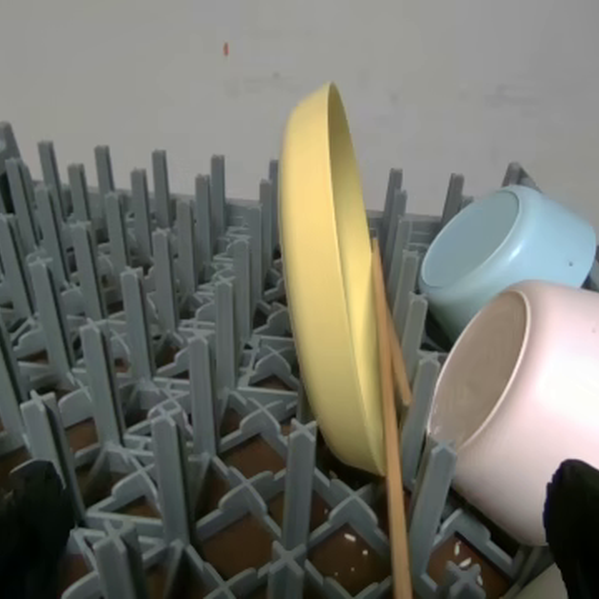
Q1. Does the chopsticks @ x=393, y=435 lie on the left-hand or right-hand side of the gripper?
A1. right

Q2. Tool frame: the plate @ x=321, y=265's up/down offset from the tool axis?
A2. 0.4 cm up

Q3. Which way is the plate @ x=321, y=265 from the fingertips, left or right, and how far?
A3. 0.8 cm right

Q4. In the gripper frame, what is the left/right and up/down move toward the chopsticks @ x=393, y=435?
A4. 4.3 cm right, 8.9 cm down

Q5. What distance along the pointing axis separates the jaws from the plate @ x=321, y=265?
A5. 9.6 cm

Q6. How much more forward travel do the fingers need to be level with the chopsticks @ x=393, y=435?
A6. 12.2 cm

